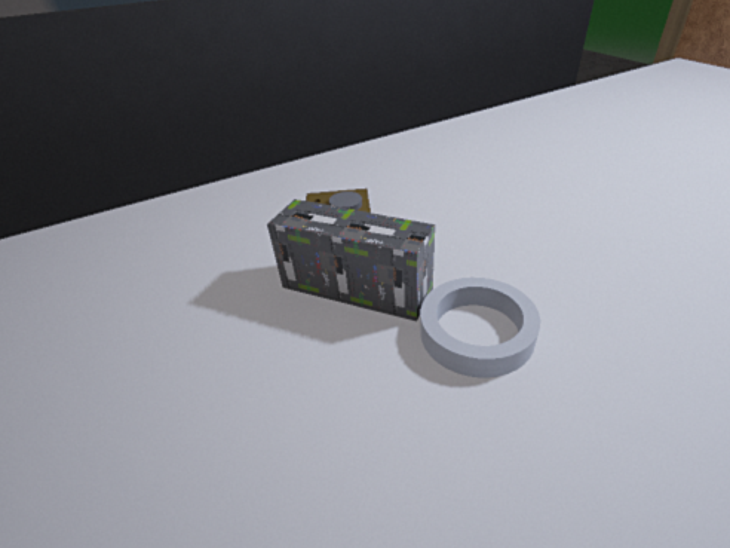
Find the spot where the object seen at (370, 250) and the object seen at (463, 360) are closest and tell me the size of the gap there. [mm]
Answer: roughly 5 mm
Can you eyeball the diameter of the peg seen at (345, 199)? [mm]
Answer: roughly 40 mm
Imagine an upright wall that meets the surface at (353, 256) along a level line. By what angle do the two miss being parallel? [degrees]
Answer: roughly 0°
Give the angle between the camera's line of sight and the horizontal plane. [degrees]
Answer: roughly 38°
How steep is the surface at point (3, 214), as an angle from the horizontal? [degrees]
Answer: roughly 90°
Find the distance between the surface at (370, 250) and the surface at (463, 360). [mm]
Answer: roughly 122 mm
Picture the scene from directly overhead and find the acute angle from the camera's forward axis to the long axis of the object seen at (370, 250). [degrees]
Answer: roughly 62°
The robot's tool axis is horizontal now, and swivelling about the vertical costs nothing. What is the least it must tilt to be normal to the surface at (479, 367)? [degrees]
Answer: roughly 0°
